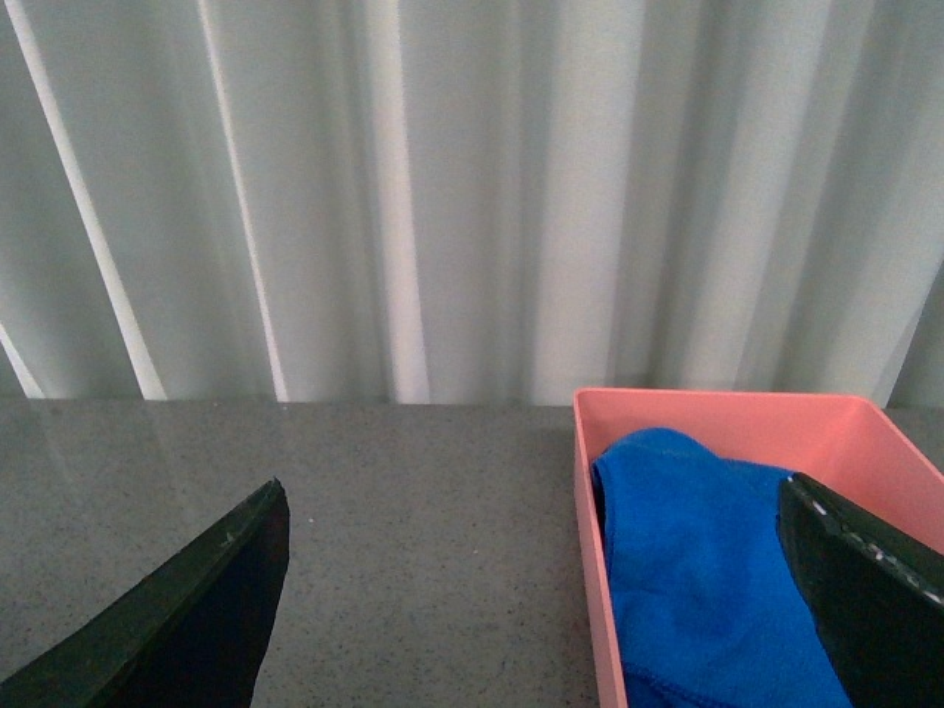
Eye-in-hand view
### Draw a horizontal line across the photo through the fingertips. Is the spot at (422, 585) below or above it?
below

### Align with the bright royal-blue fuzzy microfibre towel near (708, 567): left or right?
right

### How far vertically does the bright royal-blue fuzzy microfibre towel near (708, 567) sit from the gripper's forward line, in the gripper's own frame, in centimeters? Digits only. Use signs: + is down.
+22.1

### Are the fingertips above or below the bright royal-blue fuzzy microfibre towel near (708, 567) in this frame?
above

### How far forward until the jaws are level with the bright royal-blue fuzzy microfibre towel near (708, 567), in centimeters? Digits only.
17.3

